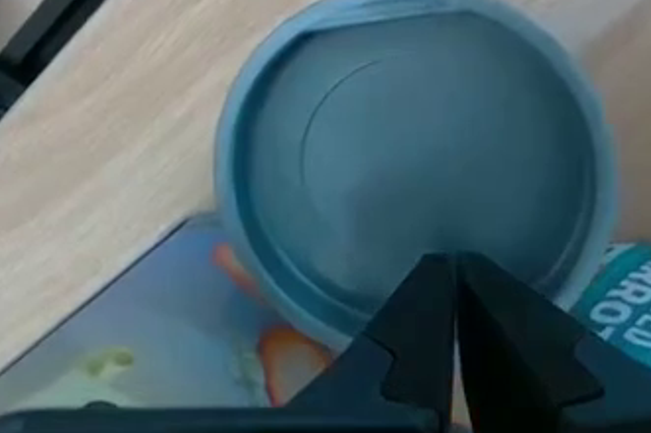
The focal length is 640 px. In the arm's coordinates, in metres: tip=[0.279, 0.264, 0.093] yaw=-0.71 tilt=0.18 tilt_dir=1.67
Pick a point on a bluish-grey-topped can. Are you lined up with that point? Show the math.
Bluish-grey-topped can: pixel (414, 142)
Spot straight below the gripper: (460, 197)
Error right in the picture: about -0.007 m
Error up in the picture: about 0.023 m
Picture right, in the arm's axes = (cos(yaw), sin(yaw)) = (cos(-0.71), sin(-0.71)) = (0.758, -0.652)
Picture up, in the arm's axes = (-sin(yaw), cos(yaw)) = (0.652, 0.758)
Move = error right * picture right + error up * picture up = -0.007 * (0.758, -0.652) + 0.023 * (0.652, 0.758) = (0.010, 0.022) m
Goal = tip + move = (0.279, 0.264) + (0.010, 0.022) = (0.289, 0.286) m
Length of the move = sqrt(0.010^2 + 0.022^2) = 0.024 m
Lined up (within 0.02 m)? 0.024 >= 0.02, so no
